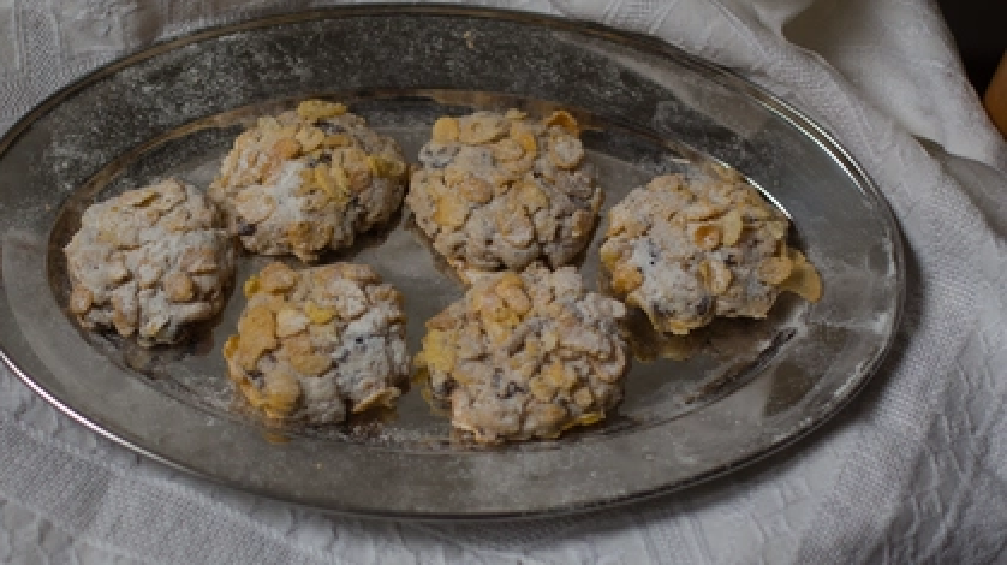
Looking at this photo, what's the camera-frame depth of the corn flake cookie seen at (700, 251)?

696 mm

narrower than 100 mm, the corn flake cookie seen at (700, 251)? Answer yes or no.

yes

